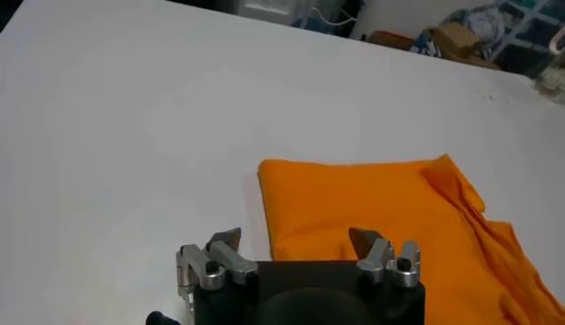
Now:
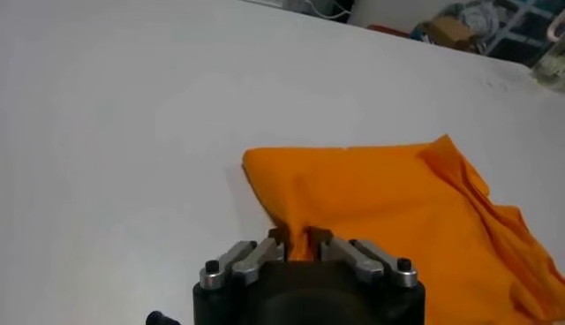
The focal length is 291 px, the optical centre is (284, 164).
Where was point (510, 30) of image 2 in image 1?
[516, 36]
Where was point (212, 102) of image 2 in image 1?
[228, 122]
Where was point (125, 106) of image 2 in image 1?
[151, 128]
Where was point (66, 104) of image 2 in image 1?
[99, 127]
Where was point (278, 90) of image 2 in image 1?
[288, 109]
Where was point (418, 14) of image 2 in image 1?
[423, 20]
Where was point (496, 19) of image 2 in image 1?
[502, 25]
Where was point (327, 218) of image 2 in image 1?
[334, 233]
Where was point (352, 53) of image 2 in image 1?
[358, 69]
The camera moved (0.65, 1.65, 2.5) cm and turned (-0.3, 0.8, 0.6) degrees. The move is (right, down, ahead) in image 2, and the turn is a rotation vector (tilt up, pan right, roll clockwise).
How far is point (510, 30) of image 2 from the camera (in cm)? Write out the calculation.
Match in image 1: (516, 36)
Lens distortion: small
Without the rotation = (516, 36) rotated by (0.3, -0.8, -0.6) degrees = (509, 33)
Disparity in y = 33 - 30 = 3 px, too small to triangulate
Estimated depth ≈ 220.1 cm
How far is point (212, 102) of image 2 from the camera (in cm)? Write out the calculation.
Match in image 1: (228, 122)
Lens distortion: small
Without the rotation = (228, 122) rotated by (0.3, -0.8, -0.6) degrees = (223, 121)
Disparity in y = 121 - 102 = 19 px
Pixels from centre = 121 - 164 = -43 px
Depth = (focal length × move down - pixels from centre × move ahead) / disparity = (291 × 1.65 - (-43) × 2.5) / 19 = (480.15 - (-107.5)) / 19 = 587.65 / 19 = 30.9 cm
